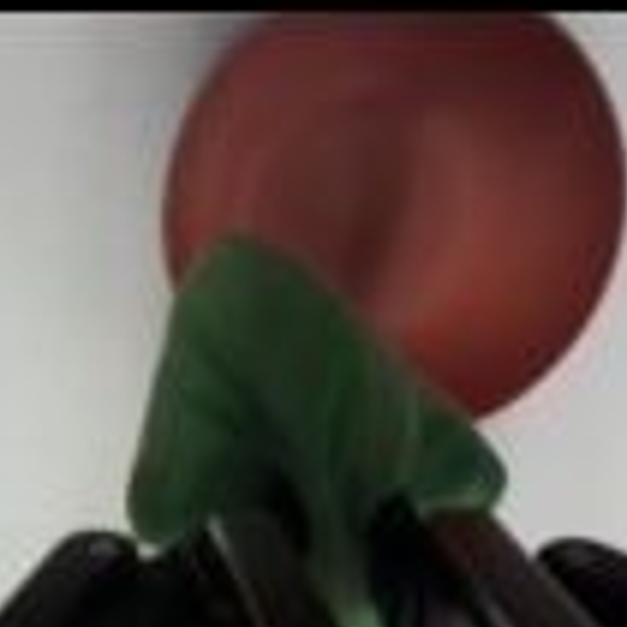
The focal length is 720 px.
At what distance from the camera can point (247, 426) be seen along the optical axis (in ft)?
0.45

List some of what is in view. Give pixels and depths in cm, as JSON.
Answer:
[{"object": "green triangle", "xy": [277, 415], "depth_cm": 13.7}, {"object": "pink bowl", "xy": [426, 170], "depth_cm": 34.3}]

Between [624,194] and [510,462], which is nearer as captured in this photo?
[624,194]

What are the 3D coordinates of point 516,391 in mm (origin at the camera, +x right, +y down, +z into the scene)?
(80, 32, 309)

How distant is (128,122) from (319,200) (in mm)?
92

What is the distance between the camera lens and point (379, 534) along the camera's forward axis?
12.7 centimetres

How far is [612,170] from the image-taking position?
0.30 m

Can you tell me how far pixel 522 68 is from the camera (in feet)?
1.03

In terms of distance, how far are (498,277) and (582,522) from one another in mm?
138

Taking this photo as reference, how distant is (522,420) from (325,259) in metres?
0.13

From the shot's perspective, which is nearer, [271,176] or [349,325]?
[349,325]

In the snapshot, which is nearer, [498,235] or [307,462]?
[307,462]

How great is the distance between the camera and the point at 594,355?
374mm

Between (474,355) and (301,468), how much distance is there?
21.2cm

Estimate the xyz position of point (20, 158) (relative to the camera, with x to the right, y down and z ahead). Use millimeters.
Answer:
(-133, -71, 321)

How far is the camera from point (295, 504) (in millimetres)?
130

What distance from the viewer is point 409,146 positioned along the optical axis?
340 millimetres

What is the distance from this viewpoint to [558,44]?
294 mm
